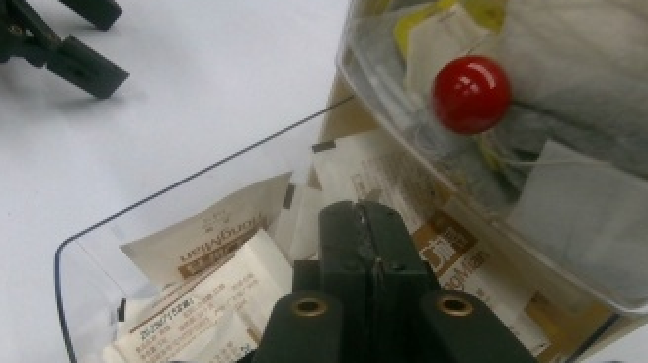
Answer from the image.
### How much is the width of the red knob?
16 millimetres

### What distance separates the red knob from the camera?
91 millimetres

